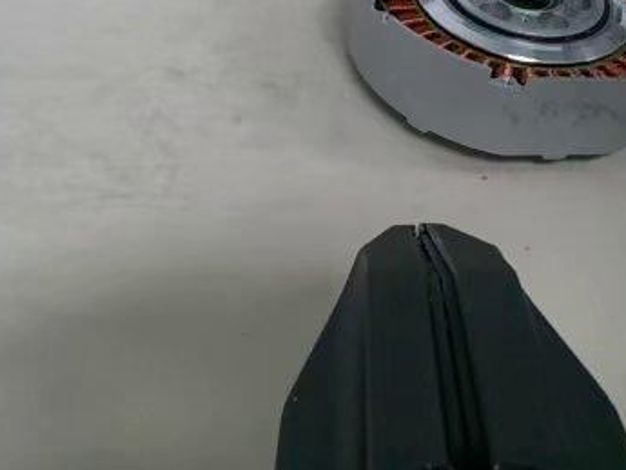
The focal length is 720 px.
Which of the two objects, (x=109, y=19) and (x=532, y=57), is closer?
(x=532, y=57)

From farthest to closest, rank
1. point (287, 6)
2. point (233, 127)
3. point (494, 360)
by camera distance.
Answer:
point (287, 6)
point (233, 127)
point (494, 360)

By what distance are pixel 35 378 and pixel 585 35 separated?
0.474 ft

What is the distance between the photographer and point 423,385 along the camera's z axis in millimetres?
65

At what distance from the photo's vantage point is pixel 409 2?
0.176 m

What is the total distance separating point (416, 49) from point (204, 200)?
0.060 meters

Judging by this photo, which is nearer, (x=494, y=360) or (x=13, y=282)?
(x=494, y=360)

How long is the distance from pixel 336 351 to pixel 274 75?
12.5 centimetres

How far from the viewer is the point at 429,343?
0.069 meters

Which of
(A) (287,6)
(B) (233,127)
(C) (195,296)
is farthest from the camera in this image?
(A) (287,6)

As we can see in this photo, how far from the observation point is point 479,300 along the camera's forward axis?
0.073 meters

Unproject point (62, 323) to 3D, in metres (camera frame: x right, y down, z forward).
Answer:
(-0.046, 0.016, 0.136)

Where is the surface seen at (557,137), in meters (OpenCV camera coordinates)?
(0.059, -0.023, 0.166)

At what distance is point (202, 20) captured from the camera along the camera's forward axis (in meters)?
0.198

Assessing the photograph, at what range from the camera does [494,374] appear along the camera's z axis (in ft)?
0.213

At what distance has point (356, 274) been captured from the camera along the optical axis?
86mm

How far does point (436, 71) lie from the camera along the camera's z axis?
16.2 centimetres

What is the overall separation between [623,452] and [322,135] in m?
0.123

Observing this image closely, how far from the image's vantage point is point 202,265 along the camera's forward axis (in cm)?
14.6

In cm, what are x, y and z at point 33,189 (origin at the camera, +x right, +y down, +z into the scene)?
(-6.0, -1.0, 15.6)

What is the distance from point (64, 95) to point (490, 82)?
10.2cm

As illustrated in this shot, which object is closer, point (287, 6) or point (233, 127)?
point (233, 127)

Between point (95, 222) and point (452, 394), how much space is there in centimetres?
10.6
